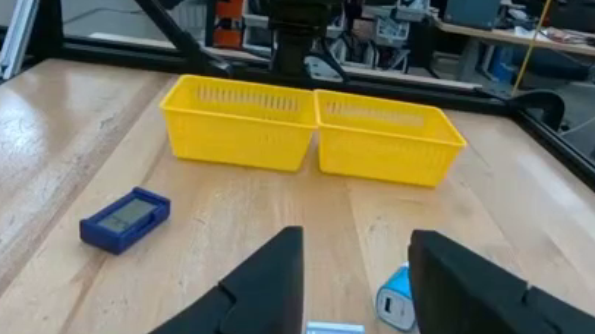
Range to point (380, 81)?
Depth: 77.8 cm.
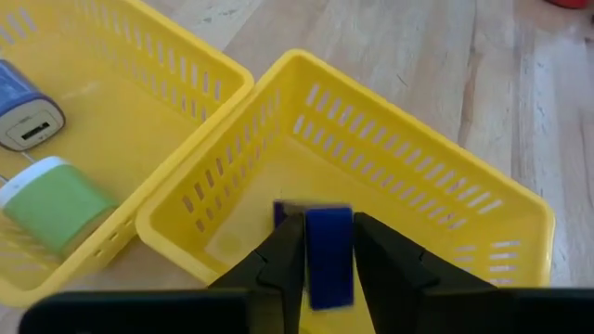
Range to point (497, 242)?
Depth: 15.4 cm.
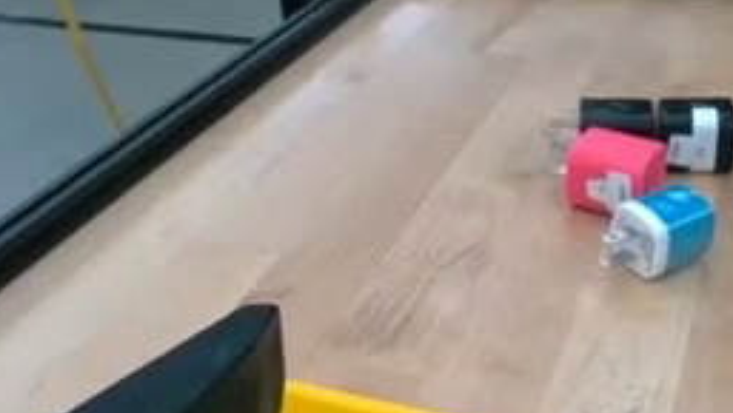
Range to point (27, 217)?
Depth: 46.2 cm.
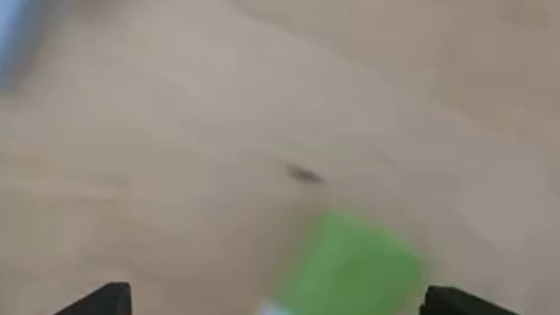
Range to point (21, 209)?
Depth: 15.8 cm.
